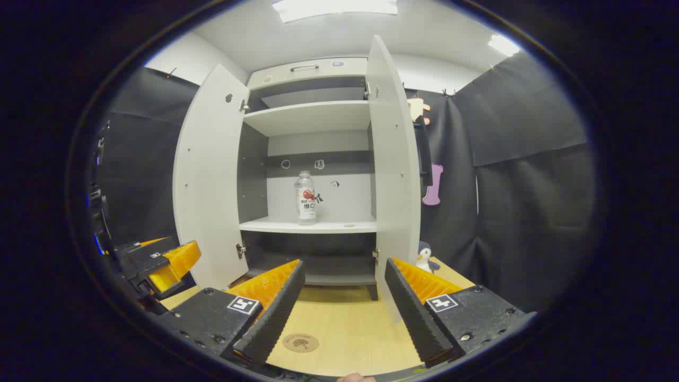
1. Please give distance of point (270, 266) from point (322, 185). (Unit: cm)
Looks like 49.2cm.
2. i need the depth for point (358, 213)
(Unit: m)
Around 0.804m.
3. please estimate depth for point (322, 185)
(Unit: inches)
Around 31.8in.
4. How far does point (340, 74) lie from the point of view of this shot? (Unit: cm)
Close to 47.2cm.
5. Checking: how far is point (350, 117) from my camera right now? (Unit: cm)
About 60.0cm.
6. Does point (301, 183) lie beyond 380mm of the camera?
Yes.
